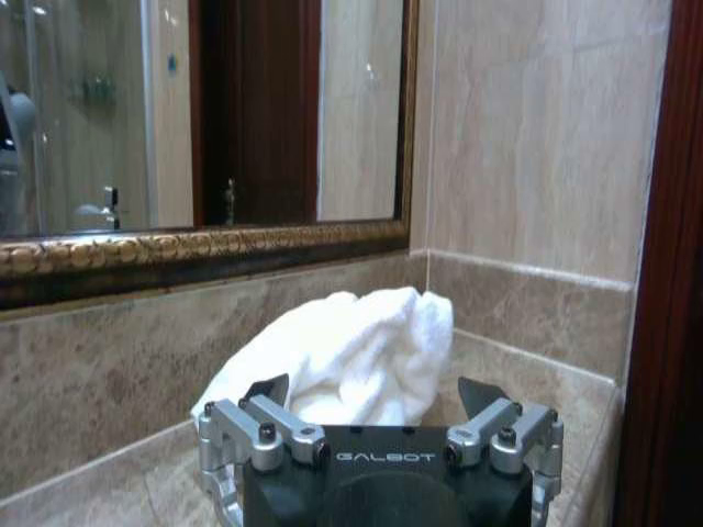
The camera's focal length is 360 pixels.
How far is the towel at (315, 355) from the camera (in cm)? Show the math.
Actual size: about 23.6 cm
Edge pixels: (234, 354), (448, 357)
Size in pixels = sqrt((448 - 234)^2 + (357 - 354)^2) = 214 px
Distance from the camera = focal length * actual size / size in pixels = 360 * 23.6 / 214 = 39.7 cm
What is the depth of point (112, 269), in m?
0.349
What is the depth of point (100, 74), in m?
1.593
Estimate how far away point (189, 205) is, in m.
1.470
